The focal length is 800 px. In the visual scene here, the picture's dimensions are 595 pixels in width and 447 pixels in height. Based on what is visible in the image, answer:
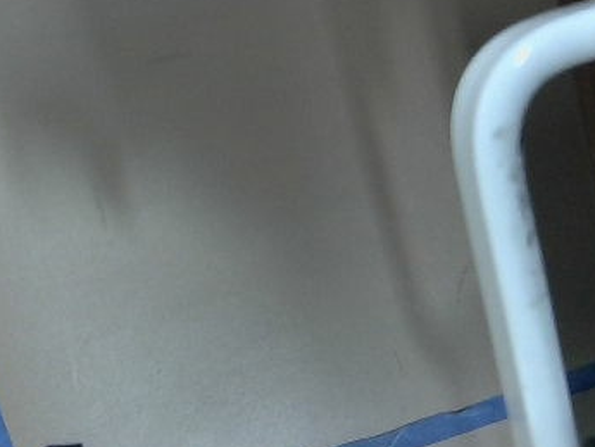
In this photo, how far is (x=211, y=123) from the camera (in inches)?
10.35

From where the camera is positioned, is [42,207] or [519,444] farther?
[42,207]

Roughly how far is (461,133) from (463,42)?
15.8 centimetres

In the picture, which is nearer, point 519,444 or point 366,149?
point 519,444

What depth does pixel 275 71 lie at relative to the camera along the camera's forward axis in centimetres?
26.2

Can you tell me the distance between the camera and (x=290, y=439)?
29.4 centimetres

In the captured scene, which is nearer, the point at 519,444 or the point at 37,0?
the point at 519,444

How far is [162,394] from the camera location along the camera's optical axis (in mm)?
283

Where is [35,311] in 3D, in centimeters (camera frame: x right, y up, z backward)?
(-8.8, -3.0, -26.8)

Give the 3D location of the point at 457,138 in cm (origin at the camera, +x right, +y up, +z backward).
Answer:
(2.5, 1.3, -12.4)

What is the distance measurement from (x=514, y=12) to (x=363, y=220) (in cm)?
8.7

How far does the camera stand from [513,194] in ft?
0.393

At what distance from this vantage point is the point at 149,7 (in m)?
0.251

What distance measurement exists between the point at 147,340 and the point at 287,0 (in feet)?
0.409

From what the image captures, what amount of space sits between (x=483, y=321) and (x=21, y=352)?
16.3 cm

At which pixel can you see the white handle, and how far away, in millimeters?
(518,270), 123 millimeters

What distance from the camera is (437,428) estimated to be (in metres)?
0.302

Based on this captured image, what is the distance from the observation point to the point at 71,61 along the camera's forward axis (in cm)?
25.1
